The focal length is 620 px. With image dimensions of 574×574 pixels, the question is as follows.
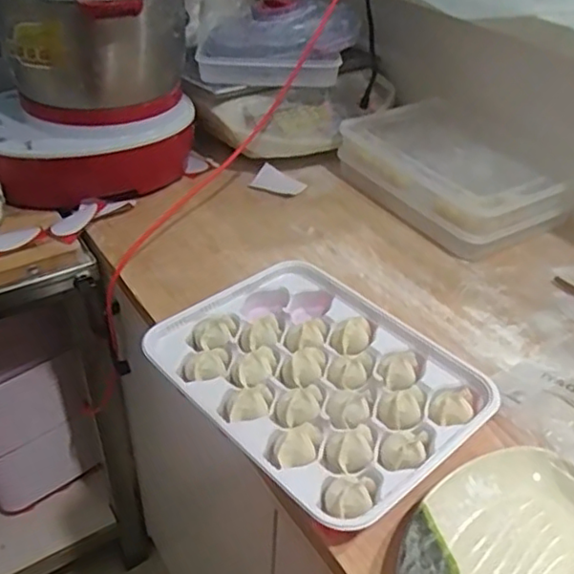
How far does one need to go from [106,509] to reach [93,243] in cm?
62.0

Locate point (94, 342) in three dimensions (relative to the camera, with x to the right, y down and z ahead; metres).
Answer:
(-0.304, 0.087, 0.969)

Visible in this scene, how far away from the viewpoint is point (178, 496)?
1.272 metres

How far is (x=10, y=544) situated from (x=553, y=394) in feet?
3.153

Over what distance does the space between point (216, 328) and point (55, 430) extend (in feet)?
1.883

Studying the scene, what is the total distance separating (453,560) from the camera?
1.483 ft

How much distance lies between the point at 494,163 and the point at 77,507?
94.6 cm

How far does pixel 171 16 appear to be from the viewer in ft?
2.488

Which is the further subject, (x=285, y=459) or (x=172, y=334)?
(x=172, y=334)

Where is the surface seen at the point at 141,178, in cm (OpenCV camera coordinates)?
(-19.9, -14.9, 84.7)

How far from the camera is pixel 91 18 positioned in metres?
0.700

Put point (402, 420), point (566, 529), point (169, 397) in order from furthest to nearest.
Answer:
point (169, 397) > point (402, 420) > point (566, 529)

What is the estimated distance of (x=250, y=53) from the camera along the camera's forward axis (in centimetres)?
90.0

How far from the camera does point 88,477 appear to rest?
3.907ft

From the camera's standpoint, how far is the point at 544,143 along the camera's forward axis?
858 millimetres

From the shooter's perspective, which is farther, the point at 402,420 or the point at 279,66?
the point at 279,66

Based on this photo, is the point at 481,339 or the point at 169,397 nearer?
the point at 481,339

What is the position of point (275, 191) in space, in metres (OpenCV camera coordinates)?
(-0.017, -0.139, 0.900)

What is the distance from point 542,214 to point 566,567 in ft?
1.527

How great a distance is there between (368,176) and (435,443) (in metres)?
0.487

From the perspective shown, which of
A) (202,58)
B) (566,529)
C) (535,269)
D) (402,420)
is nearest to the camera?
(566,529)

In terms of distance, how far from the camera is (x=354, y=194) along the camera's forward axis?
36.05 inches

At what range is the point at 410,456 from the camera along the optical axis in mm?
507
